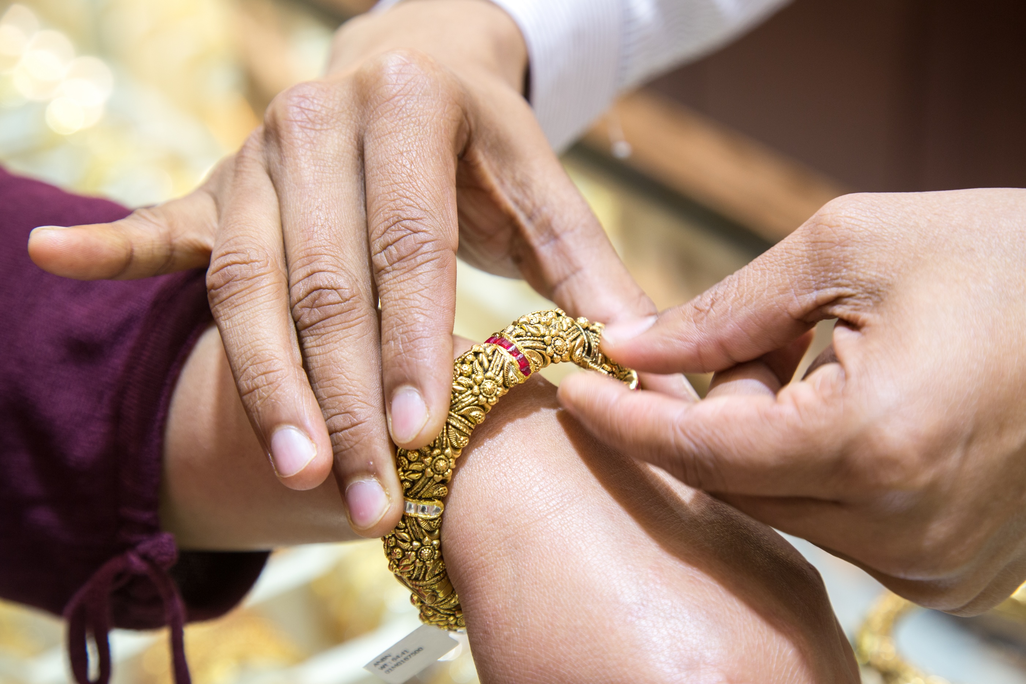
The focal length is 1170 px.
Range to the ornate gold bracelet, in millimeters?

Around 215 mm.

